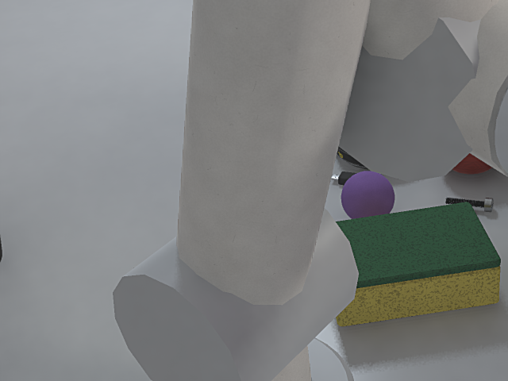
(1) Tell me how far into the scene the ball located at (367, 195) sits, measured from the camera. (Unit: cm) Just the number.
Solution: 67.2
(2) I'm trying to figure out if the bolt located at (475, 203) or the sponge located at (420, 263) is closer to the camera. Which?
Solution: sponge
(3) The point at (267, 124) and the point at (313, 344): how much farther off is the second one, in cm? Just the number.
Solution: 19.5
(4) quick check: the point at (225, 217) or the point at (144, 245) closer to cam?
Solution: point at (225, 217)
